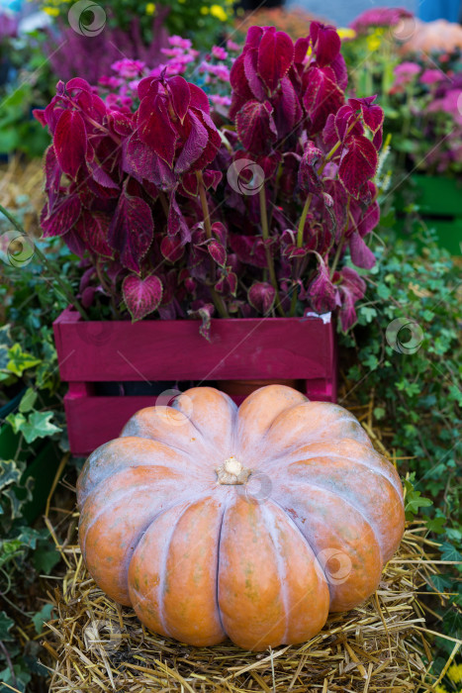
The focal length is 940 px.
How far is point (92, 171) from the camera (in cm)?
124.1
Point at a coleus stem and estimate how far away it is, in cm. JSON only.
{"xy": [209, 236], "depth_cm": 127.9}
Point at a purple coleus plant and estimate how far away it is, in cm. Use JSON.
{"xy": [219, 185], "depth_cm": 139.7}
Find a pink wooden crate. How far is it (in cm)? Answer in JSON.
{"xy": [182, 361], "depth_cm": 137.1}
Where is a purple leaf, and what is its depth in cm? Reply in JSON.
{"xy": [132, 231], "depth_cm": 126.7}
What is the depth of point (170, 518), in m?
1.124
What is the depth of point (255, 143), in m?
1.286
